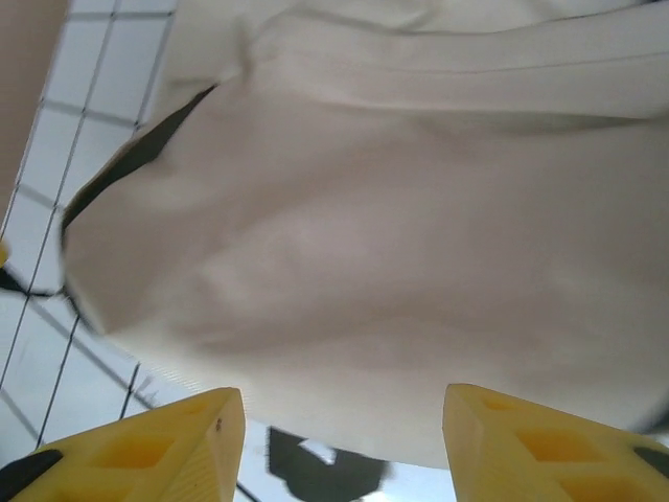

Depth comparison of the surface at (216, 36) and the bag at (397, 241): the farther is the surface at (216, 36).
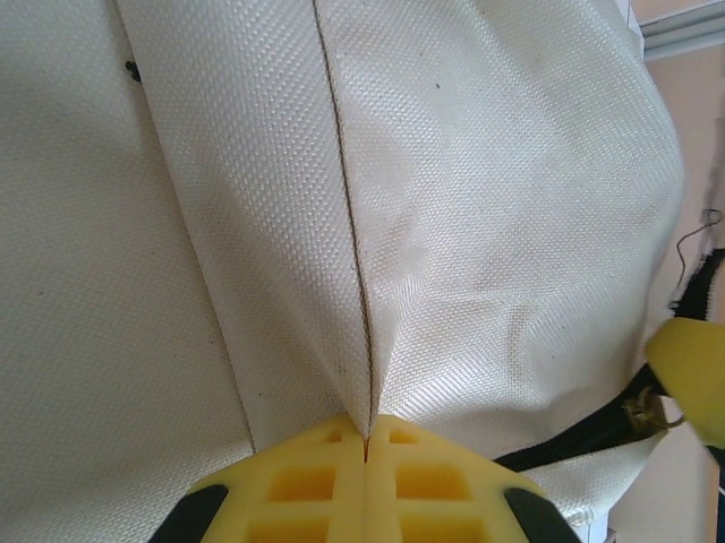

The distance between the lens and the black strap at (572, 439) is 0.146 m.
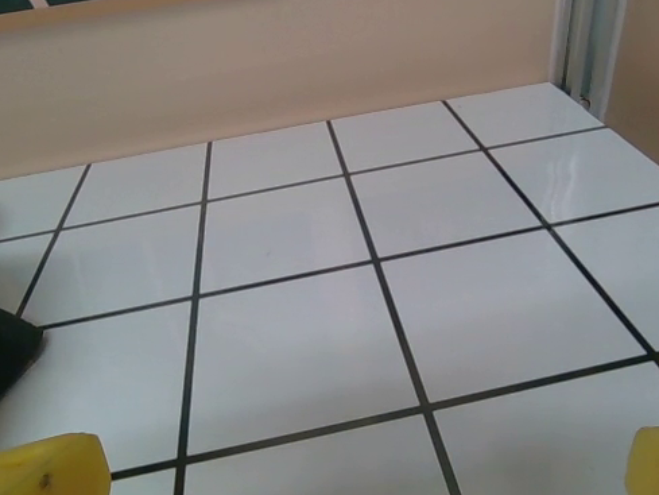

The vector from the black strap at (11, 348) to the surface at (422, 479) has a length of 0.209 m.
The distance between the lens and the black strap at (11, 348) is 0.268 m.
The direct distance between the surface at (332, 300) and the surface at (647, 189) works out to 0.204 m.
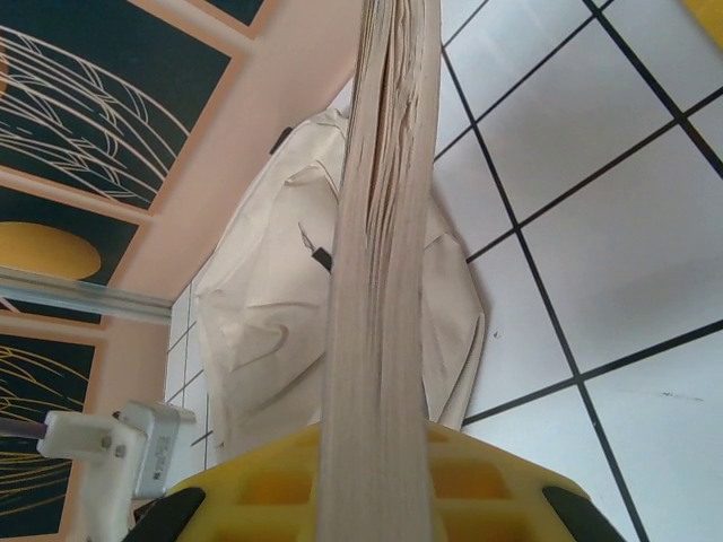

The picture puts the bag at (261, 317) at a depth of 0.441 m.
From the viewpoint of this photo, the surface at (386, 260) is 0.064 m away.
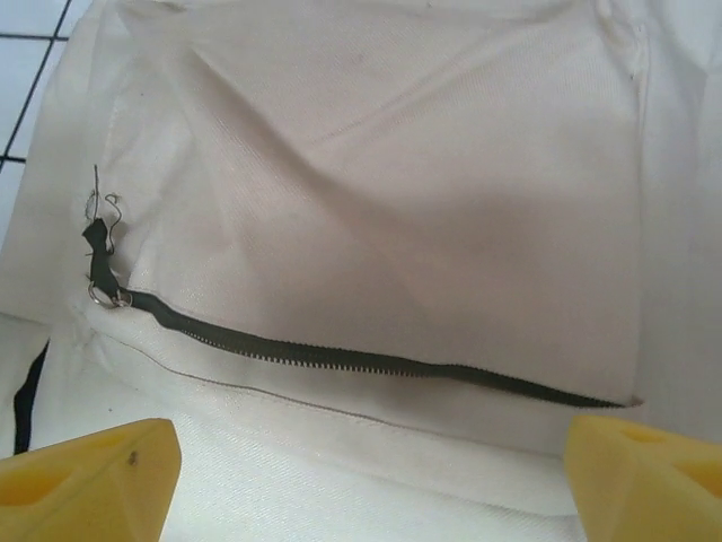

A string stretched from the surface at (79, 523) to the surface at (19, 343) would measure 0.232 m.
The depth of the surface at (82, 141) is 0.245 m.
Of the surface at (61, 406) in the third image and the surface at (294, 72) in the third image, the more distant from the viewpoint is the surface at (294, 72) in the third image.
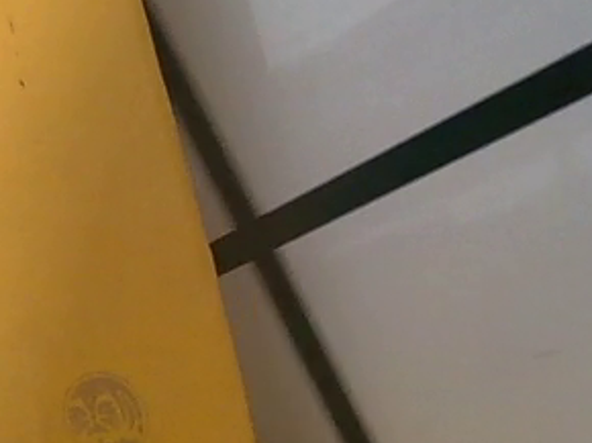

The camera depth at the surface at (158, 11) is 0.092 m.
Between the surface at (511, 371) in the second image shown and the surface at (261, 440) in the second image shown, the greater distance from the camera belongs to the surface at (511, 371) in the second image shown.
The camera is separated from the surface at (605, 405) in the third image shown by 0.201 m.
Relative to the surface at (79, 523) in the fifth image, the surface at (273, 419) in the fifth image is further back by 0.104 m.
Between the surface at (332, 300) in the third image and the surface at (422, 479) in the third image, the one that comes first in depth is the surface at (422, 479) in the third image.
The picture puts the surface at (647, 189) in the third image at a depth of 0.311 m.
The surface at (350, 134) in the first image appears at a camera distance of 0.206 m.
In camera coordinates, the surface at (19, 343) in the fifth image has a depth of 0.243 m.
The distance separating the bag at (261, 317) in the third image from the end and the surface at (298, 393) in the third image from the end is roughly 0.091 m.
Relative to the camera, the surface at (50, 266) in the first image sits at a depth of 0.408 m.
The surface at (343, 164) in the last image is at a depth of 0.087 m.
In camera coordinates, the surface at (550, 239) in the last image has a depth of 0.080 m.
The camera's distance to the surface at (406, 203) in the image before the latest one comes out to 0.160 m.
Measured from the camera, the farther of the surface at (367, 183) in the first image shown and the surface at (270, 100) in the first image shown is the surface at (270, 100) in the first image shown.
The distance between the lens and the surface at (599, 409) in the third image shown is 0.200 m.
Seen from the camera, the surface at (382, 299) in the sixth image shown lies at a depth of 0.088 m.
